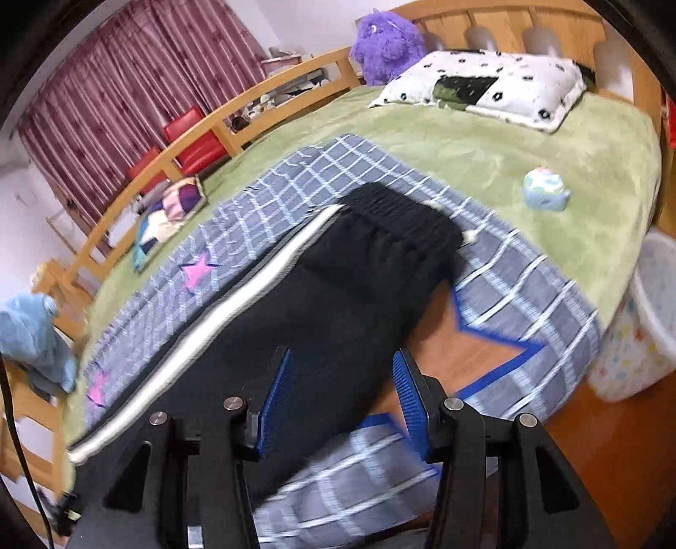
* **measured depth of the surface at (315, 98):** 97.5 centimetres
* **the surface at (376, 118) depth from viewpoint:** 64.3 centimetres
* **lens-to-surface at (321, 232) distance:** 27.1 centimetres
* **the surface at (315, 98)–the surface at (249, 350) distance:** 118.9 centimetres
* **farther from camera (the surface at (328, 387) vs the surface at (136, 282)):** the surface at (136, 282)
